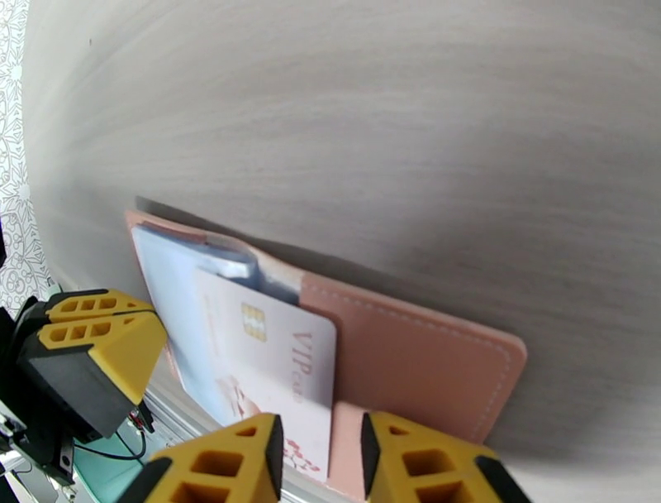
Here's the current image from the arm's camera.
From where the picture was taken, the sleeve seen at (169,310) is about 13.6 centimetres away.
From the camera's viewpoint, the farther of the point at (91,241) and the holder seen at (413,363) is the point at (91,241).
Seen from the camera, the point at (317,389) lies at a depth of 10.1 centimetres.
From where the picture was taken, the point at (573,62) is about 4.2 centimetres away.
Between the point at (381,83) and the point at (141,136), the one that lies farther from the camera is the point at (141,136).
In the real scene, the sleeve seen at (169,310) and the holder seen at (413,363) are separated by 10.5 centimetres, point to point.
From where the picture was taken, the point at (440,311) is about 7.7 centimetres away.
